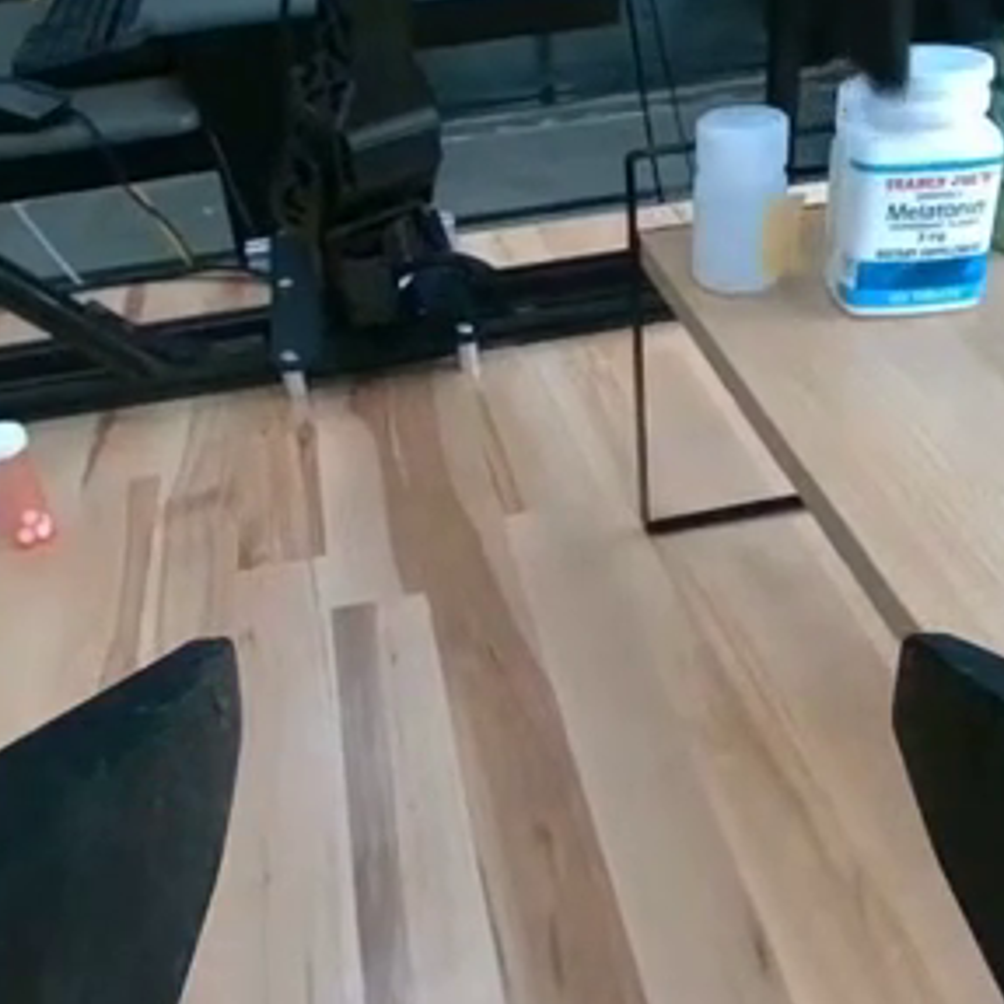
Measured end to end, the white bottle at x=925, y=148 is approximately 8.6 centimeters.
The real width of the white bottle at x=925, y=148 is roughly 4.9 centimeters.
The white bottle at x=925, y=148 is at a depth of 36.8 centimeters.
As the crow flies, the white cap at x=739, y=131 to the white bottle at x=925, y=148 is 6.2 centimeters.
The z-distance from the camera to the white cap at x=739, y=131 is 39.2 centimeters.
